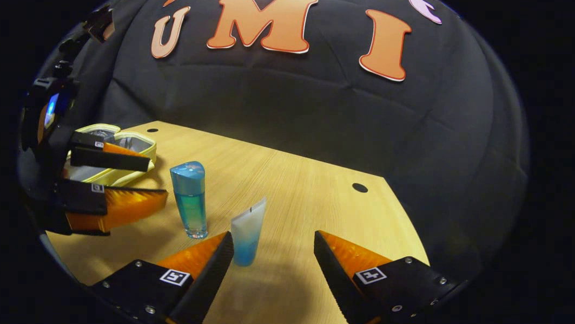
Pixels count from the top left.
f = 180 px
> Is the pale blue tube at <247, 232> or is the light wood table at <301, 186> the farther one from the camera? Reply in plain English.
The farther one is the light wood table.
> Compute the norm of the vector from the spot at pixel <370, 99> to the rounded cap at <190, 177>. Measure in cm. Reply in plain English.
Roughly 50.0 cm.
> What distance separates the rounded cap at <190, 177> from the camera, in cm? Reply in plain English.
The camera is 16.1 cm from the rounded cap at <190, 177>.
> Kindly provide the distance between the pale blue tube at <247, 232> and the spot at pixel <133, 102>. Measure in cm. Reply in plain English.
About 90.0 cm, straight-line.
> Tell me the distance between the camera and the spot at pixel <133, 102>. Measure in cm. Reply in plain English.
54.4 cm or so.
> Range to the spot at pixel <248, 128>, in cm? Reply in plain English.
It's about 56.7 cm away.
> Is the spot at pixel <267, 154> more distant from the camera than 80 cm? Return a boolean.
false
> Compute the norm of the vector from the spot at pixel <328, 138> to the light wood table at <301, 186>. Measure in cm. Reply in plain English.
Estimated: 22.4 cm.
